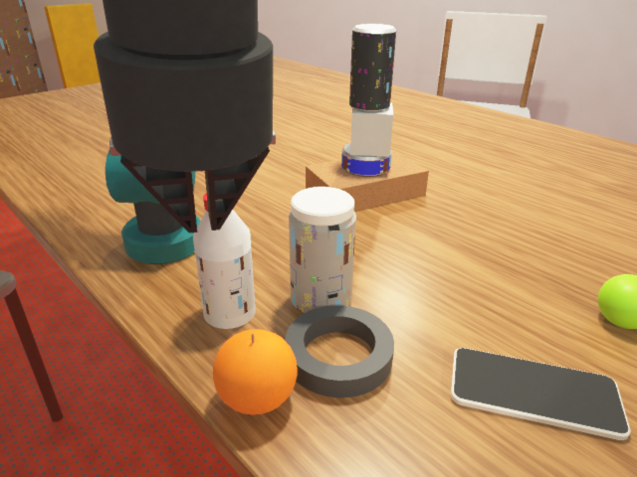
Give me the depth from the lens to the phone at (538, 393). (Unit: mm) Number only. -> 490
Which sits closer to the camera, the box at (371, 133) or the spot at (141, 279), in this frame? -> spot at (141, 279)
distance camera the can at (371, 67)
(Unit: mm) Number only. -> 751
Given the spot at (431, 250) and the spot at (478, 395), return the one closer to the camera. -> spot at (478, 395)
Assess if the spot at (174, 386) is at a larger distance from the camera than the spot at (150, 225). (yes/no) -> No
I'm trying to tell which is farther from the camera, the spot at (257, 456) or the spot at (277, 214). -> spot at (277, 214)
